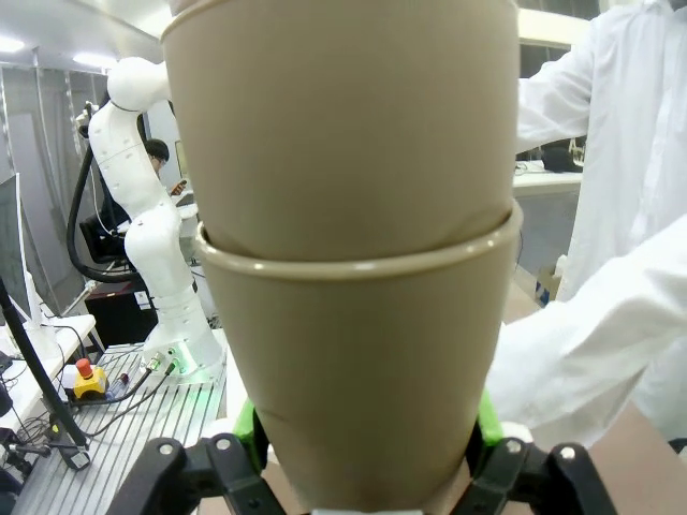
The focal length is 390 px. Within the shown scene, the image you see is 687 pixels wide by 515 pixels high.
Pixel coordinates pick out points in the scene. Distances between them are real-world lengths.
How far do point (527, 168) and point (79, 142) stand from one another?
497.8cm

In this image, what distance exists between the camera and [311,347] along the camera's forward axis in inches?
2.76

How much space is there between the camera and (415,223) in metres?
0.061

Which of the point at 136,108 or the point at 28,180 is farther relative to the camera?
the point at 28,180

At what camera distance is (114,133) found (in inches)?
25.27

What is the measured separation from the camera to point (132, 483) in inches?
2.92

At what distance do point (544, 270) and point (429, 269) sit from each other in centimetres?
253.2

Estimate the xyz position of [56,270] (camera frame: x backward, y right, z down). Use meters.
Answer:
(-3.448, -3.209, 0.005)

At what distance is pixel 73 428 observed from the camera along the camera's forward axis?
50.4 centimetres

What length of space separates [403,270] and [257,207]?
0.026m

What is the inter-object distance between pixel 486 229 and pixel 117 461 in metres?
0.827

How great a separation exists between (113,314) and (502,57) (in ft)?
8.177

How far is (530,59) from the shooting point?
5757 millimetres

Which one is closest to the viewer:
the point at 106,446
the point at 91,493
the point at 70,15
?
the point at 91,493

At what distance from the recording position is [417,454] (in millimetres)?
88

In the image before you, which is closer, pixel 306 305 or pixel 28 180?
pixel 306 305

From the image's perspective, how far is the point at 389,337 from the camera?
0.222ft

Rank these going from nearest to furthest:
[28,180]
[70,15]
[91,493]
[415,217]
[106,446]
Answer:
[415,217], [91,493], [106,446], [70,15], [28,180]

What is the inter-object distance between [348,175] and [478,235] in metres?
0.027

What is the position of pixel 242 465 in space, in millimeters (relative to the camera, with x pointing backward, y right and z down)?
(-89, -27, 51)

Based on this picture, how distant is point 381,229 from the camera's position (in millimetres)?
61

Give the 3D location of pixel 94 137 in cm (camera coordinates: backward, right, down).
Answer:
(-64.0, -51.1, -27.2)

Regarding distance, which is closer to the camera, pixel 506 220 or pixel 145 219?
pixel 506 220
